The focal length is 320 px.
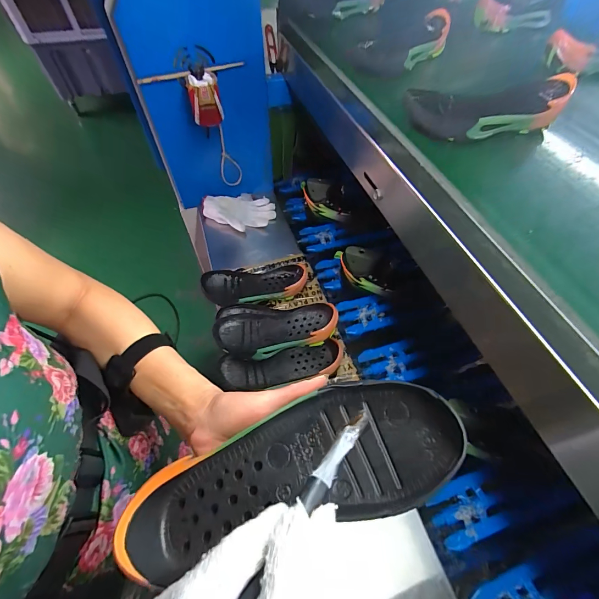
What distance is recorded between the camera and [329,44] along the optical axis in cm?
77.3

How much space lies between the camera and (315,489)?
0.195 m

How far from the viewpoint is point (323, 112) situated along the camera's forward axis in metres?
0.643

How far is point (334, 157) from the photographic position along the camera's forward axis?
1.097m

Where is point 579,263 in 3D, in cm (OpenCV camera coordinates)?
(29.1, -3.7, 33.1)

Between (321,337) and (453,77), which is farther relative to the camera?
(453,77)

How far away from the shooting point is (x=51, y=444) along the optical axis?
210mm

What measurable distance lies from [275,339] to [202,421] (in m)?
0.350

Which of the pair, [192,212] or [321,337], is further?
[192,212]

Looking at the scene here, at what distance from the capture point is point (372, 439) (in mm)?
245

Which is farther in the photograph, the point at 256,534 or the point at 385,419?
the point at 385,419

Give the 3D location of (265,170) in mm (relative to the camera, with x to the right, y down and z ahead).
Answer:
(-110, -412, 1018)

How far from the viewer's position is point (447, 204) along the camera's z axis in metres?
0.377

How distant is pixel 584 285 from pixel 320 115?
1.856ft

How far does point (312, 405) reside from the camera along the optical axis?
0.266 meters

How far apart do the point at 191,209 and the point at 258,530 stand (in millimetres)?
929

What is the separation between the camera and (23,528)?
0.628 ft

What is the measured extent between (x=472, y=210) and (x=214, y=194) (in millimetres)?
736

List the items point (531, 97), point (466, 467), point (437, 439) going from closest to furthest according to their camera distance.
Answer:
point (437, 439), point (531, 97), point (466, 467)

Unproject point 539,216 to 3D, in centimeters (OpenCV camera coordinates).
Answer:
(27.8, -9.6, 36.9)

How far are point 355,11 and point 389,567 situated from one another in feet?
3.690

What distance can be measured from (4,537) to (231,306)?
1.744ft

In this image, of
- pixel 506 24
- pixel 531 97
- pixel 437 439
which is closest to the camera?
pixel 437 439
